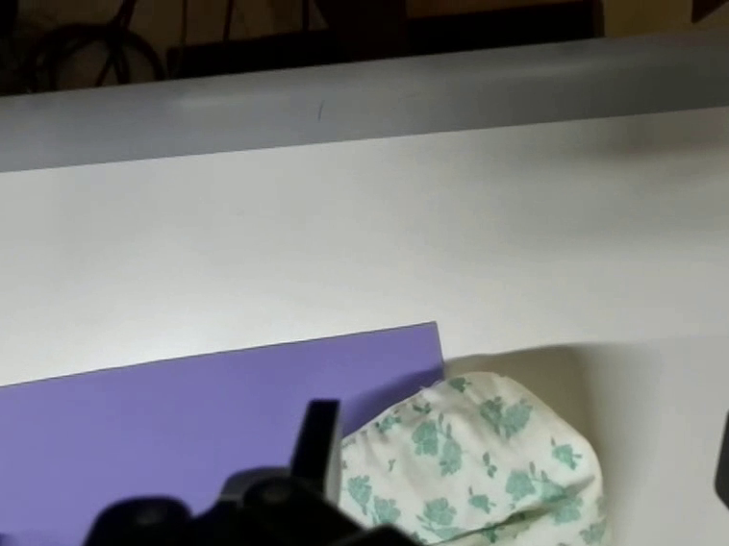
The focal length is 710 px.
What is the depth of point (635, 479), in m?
0.354
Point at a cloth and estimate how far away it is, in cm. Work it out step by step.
Pixel: (468, 464)
Endpoints: (373, 421), (609, 538)
Apparent size = √((609 − 373)² + (538 − 421)²) = 263 px
Actual size ≈ 11.1 cm
Depth = focal length × actual size / apparent size = 710 × 11.1 / 263 = 30.0 cm
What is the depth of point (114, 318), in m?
0.346
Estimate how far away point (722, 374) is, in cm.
34.1
